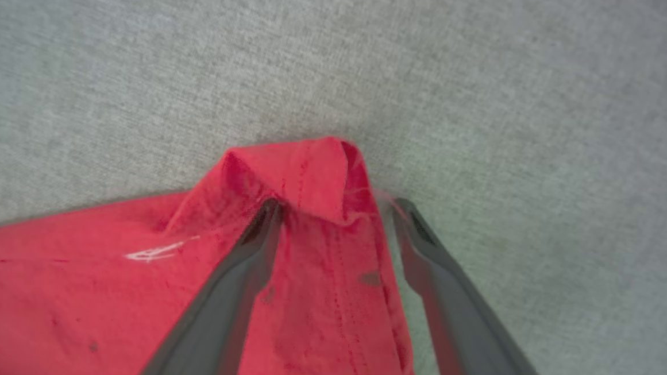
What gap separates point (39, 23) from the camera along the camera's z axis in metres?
0.090

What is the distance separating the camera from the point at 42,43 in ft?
0.301

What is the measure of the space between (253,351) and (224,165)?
74mm

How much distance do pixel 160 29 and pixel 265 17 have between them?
0.036 metres

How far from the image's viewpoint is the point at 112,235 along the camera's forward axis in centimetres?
9.8

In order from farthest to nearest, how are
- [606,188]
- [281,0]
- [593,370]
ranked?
[593,370] → [606,188] → [281,0]

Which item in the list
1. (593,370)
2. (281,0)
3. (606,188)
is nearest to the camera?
(281,0)

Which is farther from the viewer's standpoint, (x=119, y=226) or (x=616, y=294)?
(x=616, y=294)

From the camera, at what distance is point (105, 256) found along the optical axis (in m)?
0.099

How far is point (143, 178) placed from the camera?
0.336 feet

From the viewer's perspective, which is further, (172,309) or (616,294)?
(616,294)

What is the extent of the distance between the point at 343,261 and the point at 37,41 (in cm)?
13.5

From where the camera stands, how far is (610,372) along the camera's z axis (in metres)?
0.138

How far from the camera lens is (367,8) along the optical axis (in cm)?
9.6

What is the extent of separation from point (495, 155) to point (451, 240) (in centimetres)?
3.8

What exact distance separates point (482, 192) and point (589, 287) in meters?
0.075

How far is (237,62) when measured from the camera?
9.7 cm

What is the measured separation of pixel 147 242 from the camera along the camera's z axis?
10.0 cm

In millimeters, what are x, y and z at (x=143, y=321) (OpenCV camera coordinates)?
(-73, 51, 104)

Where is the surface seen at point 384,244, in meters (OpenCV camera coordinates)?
(0.021, 0.023, 0.112)

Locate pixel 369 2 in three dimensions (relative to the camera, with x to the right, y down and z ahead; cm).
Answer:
(1.2, -6.4, 9.6)

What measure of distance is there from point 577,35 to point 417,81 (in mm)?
66
